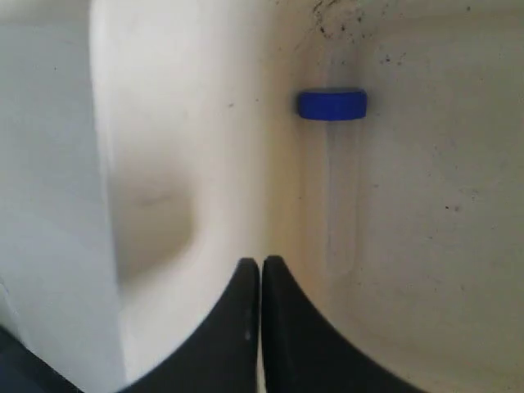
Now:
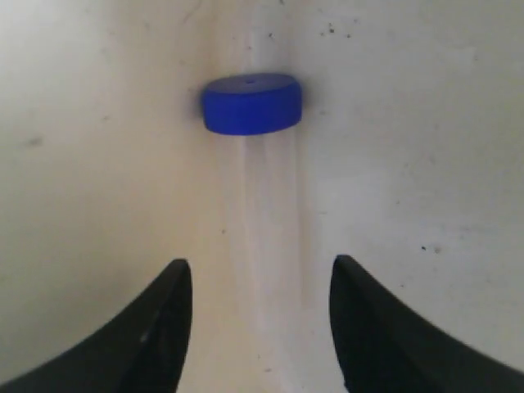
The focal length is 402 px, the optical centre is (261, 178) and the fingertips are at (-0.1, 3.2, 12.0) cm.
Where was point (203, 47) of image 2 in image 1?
[303, 67]
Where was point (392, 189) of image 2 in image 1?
[426, 164]
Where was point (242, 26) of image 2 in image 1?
[325, 56]
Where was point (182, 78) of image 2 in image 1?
[289, 84]
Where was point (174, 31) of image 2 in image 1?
[290, 54]
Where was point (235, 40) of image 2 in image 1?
[319, 65]
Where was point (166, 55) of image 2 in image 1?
[285, 68]
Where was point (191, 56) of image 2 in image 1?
[296, 71]
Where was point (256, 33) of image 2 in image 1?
[334, 61]
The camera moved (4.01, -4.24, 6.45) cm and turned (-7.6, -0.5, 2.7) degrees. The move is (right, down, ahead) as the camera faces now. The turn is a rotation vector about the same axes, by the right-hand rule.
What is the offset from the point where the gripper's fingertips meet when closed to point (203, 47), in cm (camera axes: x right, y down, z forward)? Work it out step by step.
In image 1: (303, 67)
Lens distortion: small
Corrected for the turn = (303, 67) rotated by (7.6, 0.5, -2.7) degrees = (302, 5)
Parallax in x = 302 - 203 = 99 px
Pixels from centre = 302 - 261 = 41 px
Depth = (focal length × move right - pixels from centre × move ahead) / parallax = (402 × 4.01 - 41 × 6.45) / 99 = (1612.02 - 264.45) / 99 = 1347.57 / 99 = 13.6 cm
Right of the camera = (x - centre x) × depth / focal length = (203 - 261) × 13.6 / 402 = -2.0 cm
Down from the camera = (y - centre y) × depth / focal length = (47 - 178) × 13.6 / 402 = -4.4 cm
From the fingertips = (right, down, depth) - fingertips = (-2.0, -4.4, 13.6) - (-0.1, 3.2, 12.0) = (-1.9, -7.6, 1.6) cm
Between the fingers? no
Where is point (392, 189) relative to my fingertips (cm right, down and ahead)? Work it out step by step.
In image 1: (426, 164)
Lens distortion: small
Corrected for the turn = (426, 164) rotated by (7.6, 0.5, -2.7) degrees = (430, 102)
Parallax in y = 102 - 189 = -87 px
Pixels from centre = 102 - 178 = -76 px
Depth = (focal length × move down - pixels from centre × move ahead) / parallax = (402 × (-4.24) - (-76) × 6.45) / (-87) = (-1704.48 - (-490.2)) / (-87) = -1214.28 / (-87) = 14.0 cm
Right of the camera = (x - centre x) × depth / focal length = (392 - 261) × 14.0 / 402 = 4.6 cm
Down from the camera = (y - centre y) × depth / focal length = (189 - 178) × 14.0 / 402 = 0.4 cm
From the fingertips = (right, down, depth) - fingertips = (4.6, 0.4, 14.0) - (-0.1, 3.2, 12.0) = (4.7, -2.8, 2.0) cm
Between the fingers? no
